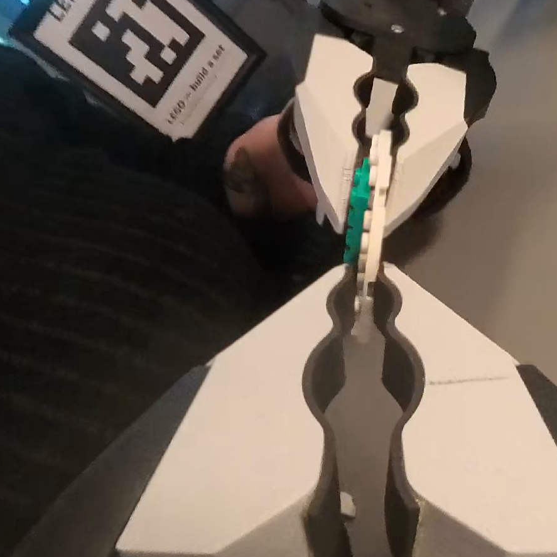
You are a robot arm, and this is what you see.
(1) Of the marker card at (137, 39) and the surface at (91, 208), which has the smaller depth? Tell me briefly.
Solution: The surface at (91, 208).
(2) Is the surface at (479, 324) at a shallower depth than the surface at (260, 254)? Answer yes or no.
Solution: yes
(3) Taking depth into account, what's the distance between the marker card at (137, 39) and the surface at (30, 448), in cm? Tell me briefly.
Solution: approx 84.8 cm
